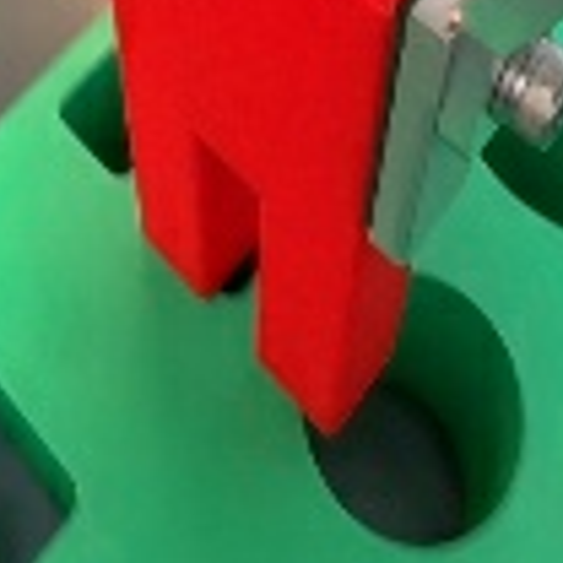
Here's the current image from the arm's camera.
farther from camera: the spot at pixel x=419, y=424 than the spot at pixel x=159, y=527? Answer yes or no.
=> Yes.
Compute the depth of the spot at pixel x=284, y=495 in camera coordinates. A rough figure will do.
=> About 8 inches.
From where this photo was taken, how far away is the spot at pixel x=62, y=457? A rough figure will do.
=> About 7 inches.
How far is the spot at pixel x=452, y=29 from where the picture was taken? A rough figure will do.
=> About 4 inches.
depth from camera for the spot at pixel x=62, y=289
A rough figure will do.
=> About 8 inches.
